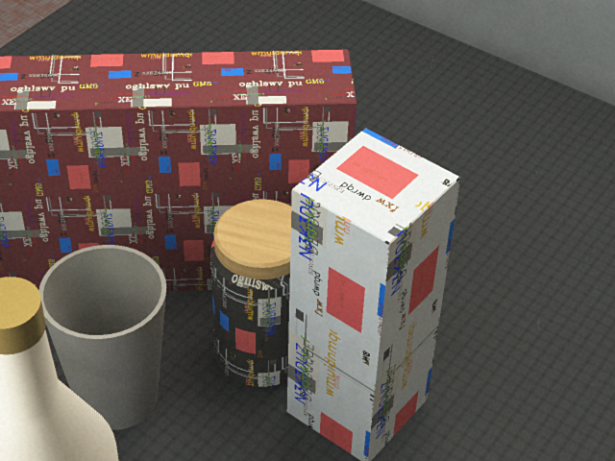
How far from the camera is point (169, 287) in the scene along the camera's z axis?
946 mm

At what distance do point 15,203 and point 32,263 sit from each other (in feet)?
0.202

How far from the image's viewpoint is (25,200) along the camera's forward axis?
2.865 ft

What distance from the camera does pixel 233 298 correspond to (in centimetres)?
82.3

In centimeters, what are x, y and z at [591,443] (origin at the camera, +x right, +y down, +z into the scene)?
(19.5, 14.6, 86.1)

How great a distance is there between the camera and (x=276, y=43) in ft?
3.851

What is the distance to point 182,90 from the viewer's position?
0.835 m

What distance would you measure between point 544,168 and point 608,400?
0.802 feet

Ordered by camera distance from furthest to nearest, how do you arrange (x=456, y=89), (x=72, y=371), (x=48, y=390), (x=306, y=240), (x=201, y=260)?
(x=456, y=89), (x=201, y=260), (x=72, y=371), (x=306, y=240), (x=48, y=390)

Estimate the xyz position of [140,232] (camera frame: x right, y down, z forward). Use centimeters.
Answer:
(-12.0, 0.2, 90.3)

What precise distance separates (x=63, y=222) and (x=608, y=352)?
406 millimetres

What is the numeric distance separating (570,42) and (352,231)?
0.512 meters

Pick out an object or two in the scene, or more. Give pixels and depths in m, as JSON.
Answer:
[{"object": "box", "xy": [366, 290], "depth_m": 0.731}]

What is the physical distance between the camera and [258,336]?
842 mm

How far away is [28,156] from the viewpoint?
84.5cm

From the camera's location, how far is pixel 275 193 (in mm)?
884

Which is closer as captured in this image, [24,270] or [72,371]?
[72,371]

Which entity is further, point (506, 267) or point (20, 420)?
point (506, 267)
